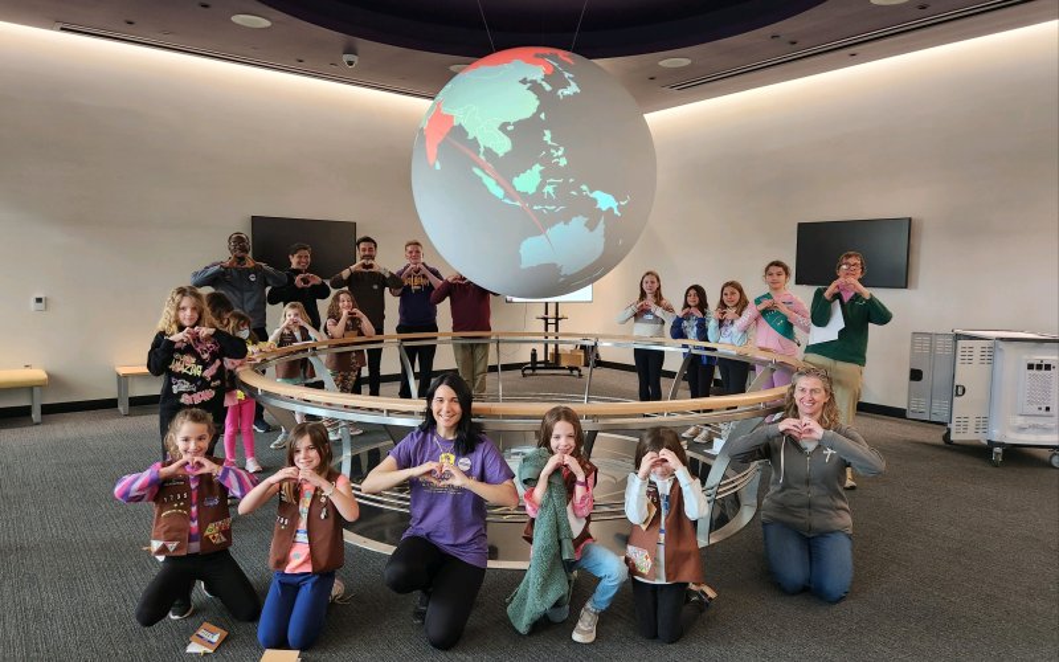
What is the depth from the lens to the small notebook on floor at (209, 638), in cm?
293.0
